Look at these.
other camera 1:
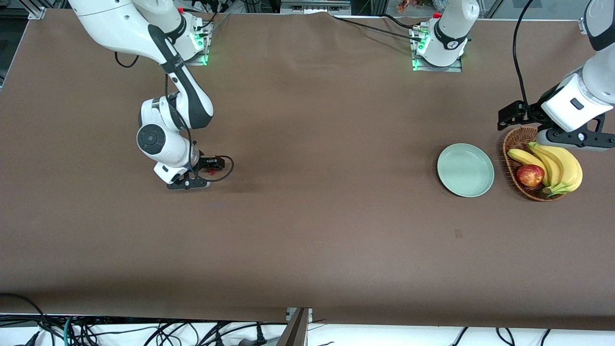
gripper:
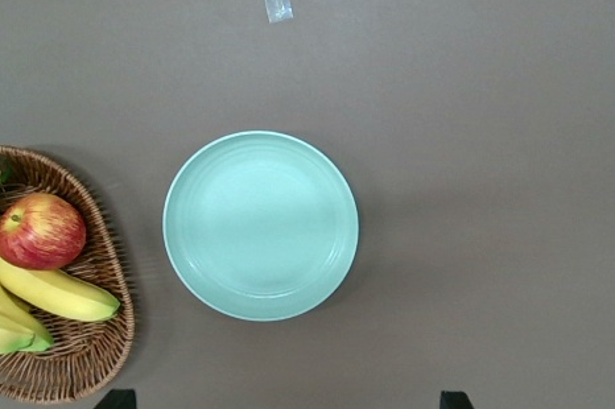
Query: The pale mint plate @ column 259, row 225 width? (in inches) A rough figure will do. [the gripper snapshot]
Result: Approx. 8 in
